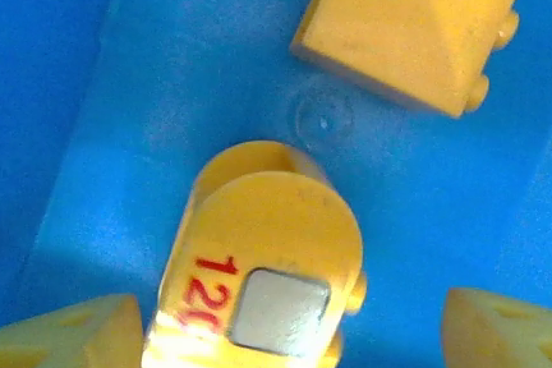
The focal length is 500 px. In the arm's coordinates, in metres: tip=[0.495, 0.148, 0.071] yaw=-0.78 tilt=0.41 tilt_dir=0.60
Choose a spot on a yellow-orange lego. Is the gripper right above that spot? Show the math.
Yellow-orange lego: pixel (263, 276)
Going straight down, the gripper lands at: (287, 293)
Error right in the picture ≈ -0.005 m
Error up in the picture ≈ 0.004 m
Picture right, in the arm's axes = (cos(yaw), sin(yaw)) = (cos(-0.78), sin(-0.78)) = (0.711, -0.703)
Picture up, in the arm's axes = (-sin(yaw), cos(yaw)) = (0.703, 0.711)
Move = error right × picture right + error up × picture up = -0.005 × (0.711, -0.703) + 0.004 × (0.703, 0.711) = (-0.001, 0.006) m
Target = tip + move = (0.495, 0.148) + (-0.001, 0.006) = (0.494, 0.154) m
Distance to move = √((-0.001)² + 0.006²) = 0.006 m
Lined up (within 0.02 m)? 0.006 < 0.02, so yes
